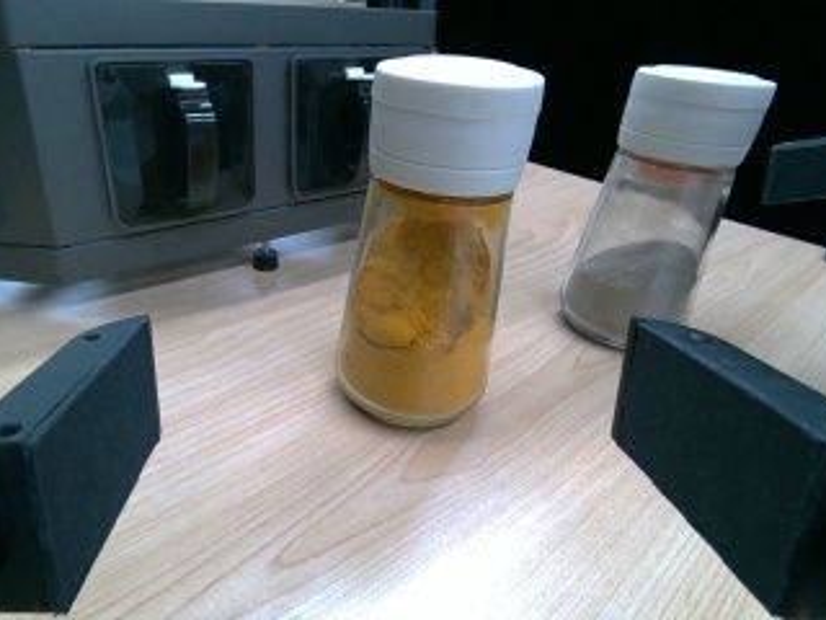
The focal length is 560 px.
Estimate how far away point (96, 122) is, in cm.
25.0
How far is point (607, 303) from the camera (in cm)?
27.7
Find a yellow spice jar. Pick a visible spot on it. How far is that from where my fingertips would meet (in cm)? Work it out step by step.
Where the fingertips would meet: at (383, 348), depth ≈ 11.4 cm
Yellow spice jar: at (434, 238), depth ≈ 18.5 cm
Ahead = object depth - fingertip depth = 18.5 - 11.4 = 7.1 cm
Right of the fingertips ≈ 2.3 cm
Down from the fingertips ≈ -3.1 cm
Straight-line distance = √(ahead² + right² + down²) = √(7.1² + 2.3² + (-3.1)²) = 8.1 cm
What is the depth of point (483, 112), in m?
0.16
